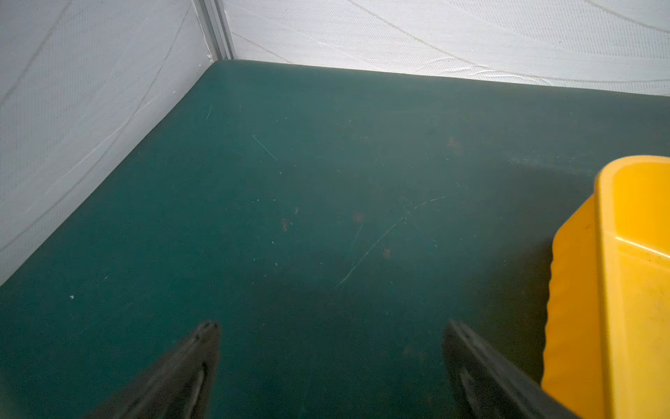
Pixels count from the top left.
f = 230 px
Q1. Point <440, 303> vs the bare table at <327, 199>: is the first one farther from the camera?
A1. no

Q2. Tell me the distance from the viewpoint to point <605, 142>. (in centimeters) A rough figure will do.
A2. approx. 26 centimeters

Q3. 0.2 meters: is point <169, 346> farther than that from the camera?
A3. no

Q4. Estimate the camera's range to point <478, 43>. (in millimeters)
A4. approx. 329 millimeters

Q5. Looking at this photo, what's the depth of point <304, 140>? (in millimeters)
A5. approx. 264 millimeters

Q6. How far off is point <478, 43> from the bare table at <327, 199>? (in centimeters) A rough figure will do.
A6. approx. 32 centimeters

